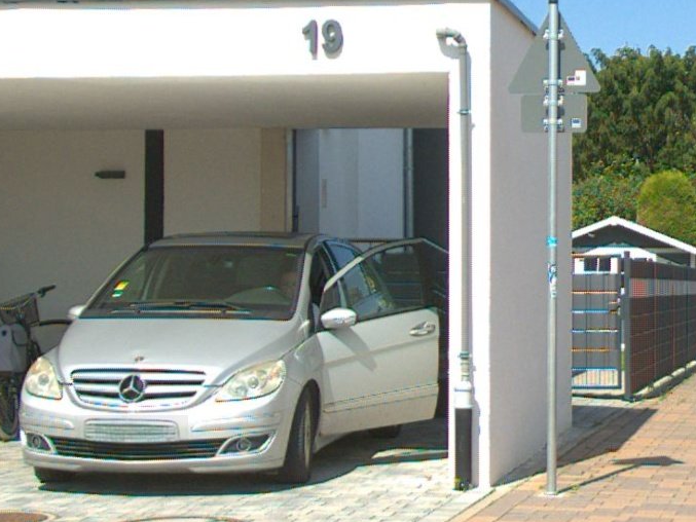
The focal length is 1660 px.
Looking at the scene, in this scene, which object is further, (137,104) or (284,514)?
(137,104)

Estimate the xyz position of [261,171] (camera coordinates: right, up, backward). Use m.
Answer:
(-0.77, 0.78, -15.38)

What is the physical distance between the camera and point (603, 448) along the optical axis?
12912 millimetres

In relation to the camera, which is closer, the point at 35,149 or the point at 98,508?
the point at 98,508

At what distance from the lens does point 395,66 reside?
35.3 feet

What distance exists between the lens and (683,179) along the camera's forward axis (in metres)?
36.3

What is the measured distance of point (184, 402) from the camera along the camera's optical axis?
33.9 feet

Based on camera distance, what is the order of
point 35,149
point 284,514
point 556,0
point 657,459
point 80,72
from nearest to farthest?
1. point 284,514
2. point 556,0
3. point 80,72
4. point 657,459
5. point 35,149

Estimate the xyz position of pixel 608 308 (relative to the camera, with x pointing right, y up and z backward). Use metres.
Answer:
(2.80, -0.50, -17.85)

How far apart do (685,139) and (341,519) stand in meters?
37.3

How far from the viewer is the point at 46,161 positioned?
1600 centimetres

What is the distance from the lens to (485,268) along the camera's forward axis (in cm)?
1059

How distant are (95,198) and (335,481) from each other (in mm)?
5800

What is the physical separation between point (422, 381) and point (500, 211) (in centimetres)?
150

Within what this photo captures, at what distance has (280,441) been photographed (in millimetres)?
10385

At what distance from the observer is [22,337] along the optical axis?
13587mm

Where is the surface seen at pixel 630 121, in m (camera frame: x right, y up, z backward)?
(7.71, 3.65, -44.98)

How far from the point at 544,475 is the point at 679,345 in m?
12.5

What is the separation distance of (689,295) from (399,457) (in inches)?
548

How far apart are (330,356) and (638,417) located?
5.43 m

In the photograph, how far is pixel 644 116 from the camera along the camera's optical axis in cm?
4492

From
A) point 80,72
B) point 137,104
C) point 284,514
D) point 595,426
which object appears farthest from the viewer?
point 595,426
